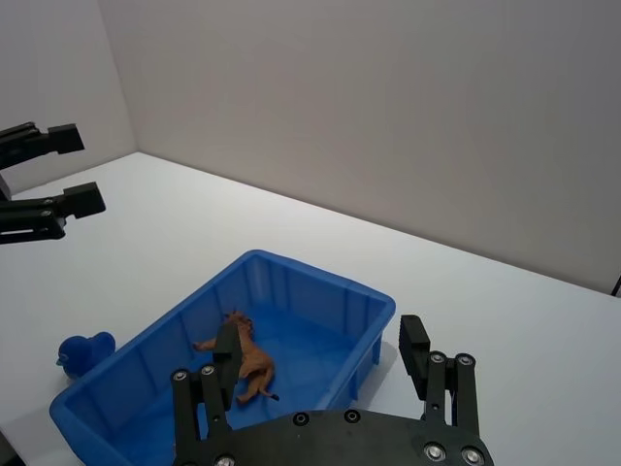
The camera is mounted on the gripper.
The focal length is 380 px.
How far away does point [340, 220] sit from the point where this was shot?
I'd say 619 millimeters.
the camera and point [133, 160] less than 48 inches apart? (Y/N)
Y
